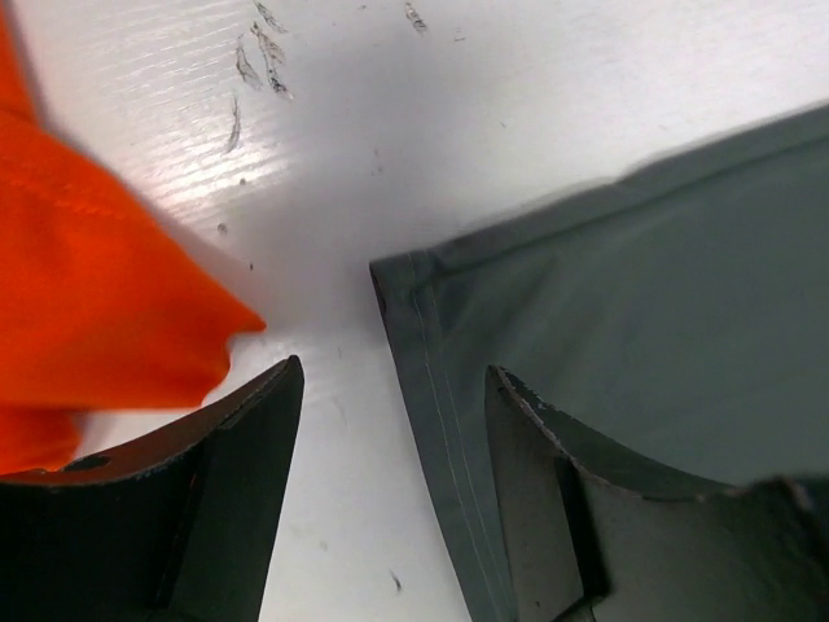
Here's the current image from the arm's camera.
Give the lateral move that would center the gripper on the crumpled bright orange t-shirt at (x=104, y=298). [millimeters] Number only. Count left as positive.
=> 77
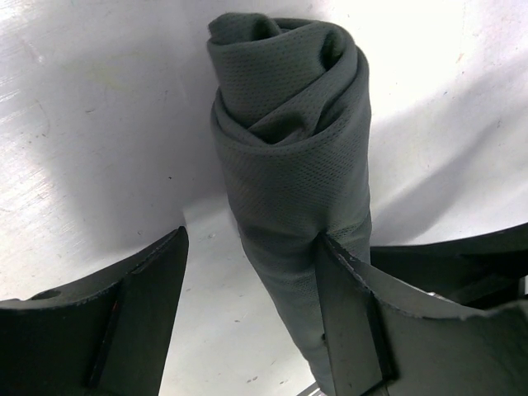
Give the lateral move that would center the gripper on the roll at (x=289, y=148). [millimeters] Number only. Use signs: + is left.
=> -15
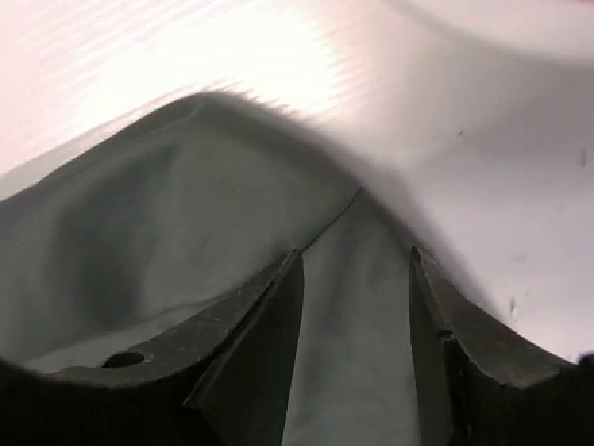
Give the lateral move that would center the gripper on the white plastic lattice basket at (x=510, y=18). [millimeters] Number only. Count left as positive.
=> -28
